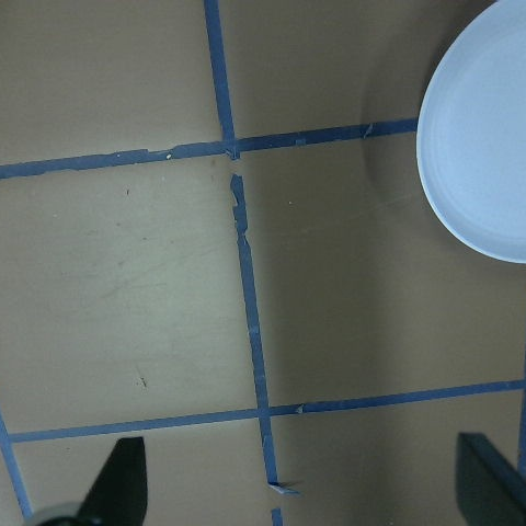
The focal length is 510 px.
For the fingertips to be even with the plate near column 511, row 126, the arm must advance 24 cm.
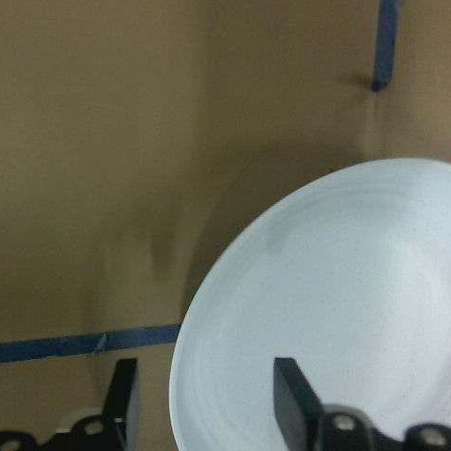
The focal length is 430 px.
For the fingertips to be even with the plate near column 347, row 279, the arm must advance 8 cm.
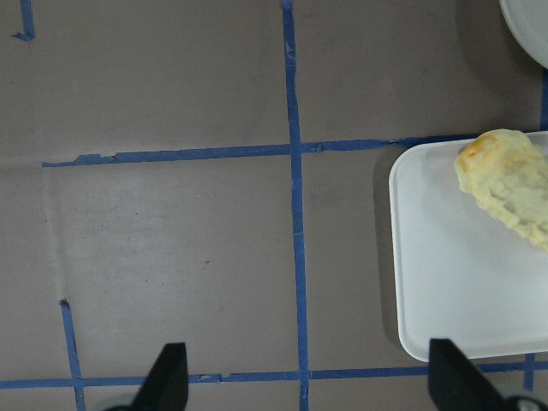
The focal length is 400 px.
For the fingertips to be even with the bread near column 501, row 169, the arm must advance 18 cm.
